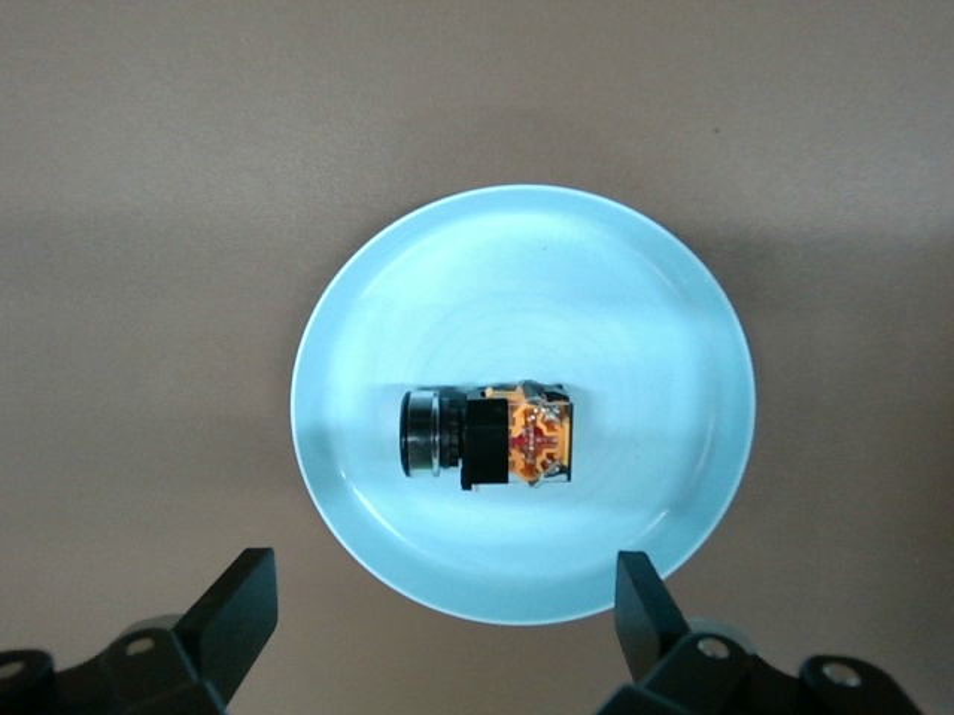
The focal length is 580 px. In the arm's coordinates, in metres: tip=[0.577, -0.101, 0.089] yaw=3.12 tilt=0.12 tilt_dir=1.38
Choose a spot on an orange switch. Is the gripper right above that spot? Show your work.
Orange switch: at (489, 437)
Where the gripper would land: (458, 489)
Gap right in the picture ≈ 0.013 m
Gap up in the picture ≈ 0.022 m
Picture right, in the arm's axes = (cos(yaw), sin(yaw)) = (cos(3.12), sin(3.12)) = (-1.000, 0.022)
Picture up, in the arm's axes = (-sin(yaw), cos(yaw)) = (-0.022, -1.000)
Move = gap right × picture right + gap up × picture up = 0.013 × (-1.000, 0.022) + 0.022 × (-0.022, -1.000) = (-0.013, -0.022) m
Target = tip + move = (0.577, -0.101) + (-0.013, -0.022) = (0.564, -0.123) m
Length of the move = √((-0.013)² + (-0.022)²) = 0.026 m
Lined up (within 0.02 m)? 0.026 ≥ 0.02, so no
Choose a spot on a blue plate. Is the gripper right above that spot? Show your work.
Blue plate: at (656, 300)
Where the gripper would land: (458, 489)
Gap right in the picture ≈ 0.080 m
Gap up in the picture ≈ 0.071 m
Picture right, in the arm's axes = (cos(yaw), sin(yaw)) = (cos(3.12), sin(3.12)) = (-1.000, 0.022)
Picture up, in the arm's axes = (-sin(yaw), cos(yaw)) = (-0.022, -1.000)
Move = gap right × picture right + gap up × picture up = 0.080 × (-1.000, 0.022) + 0.071 × (-0.022, -1.000) = (-0.082, -0.069) m
Target = tip + move = (0.577, -0.101) + (-0.082, -0.069) = (0.495, -0.170) m
Length of the move = √((-0.082)² + (-0.069)²) = 0.107 m
Lined up (within 0.02 m)? 0.107 ≥ 0.02, so no
